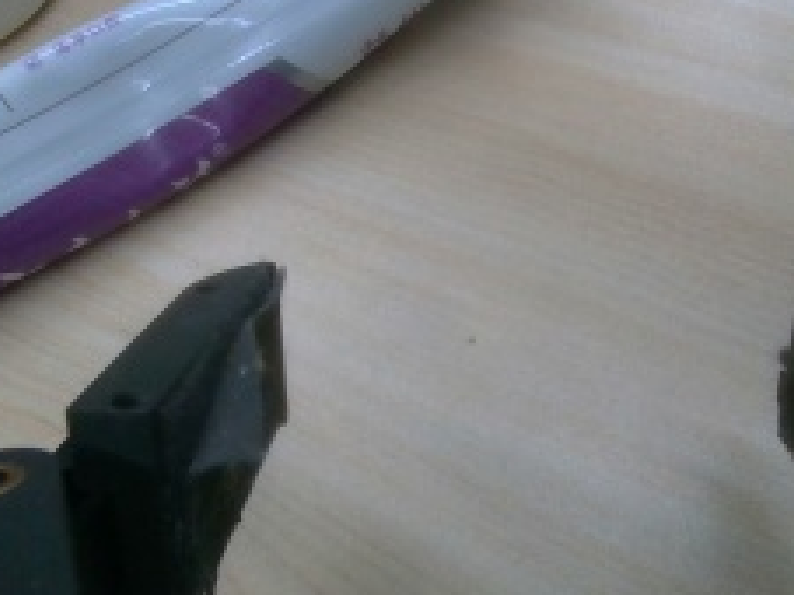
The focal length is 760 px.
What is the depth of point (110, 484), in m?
0.064
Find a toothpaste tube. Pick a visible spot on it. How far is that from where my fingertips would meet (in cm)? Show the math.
Where the fingertips would meet: at (524, 303), depth ≈ 11.2 cm
Toothpaste tube: at (85, 131), depth ≈ 14.5 cm
Forward = object depth - fingertip depth = 14.5 - 11.2 = 3.3 cm
Right of the fingertips ≈ -8.1 cm
Down from the fingertips ≈ -3.1 cm
Distance = sqrt(forward^2 + right^2 + down^2) = sqrt(3.3^2 + (-8.1)^2 + (-3.1)^2) = 9.3 cm
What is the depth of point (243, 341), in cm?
8.1
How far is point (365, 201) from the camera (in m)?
0.157
